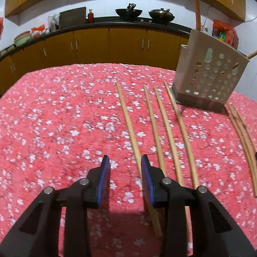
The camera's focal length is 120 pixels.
the beige perforated utensil holder at pixel 209,79 observed depth: 168 mm
the spot at 223,123 vs the spot at 178,39 nearer: the spot at 223,123
distance the spot at 193,93 to the beige perforated utensil holder at pixel 209,79: 43 mm
viewer distance to the spot at 28,169: 113 mm
estimated depth of the spot at 61,55: 1063 mm
measured depth of the spot at 138,135: 164 mm
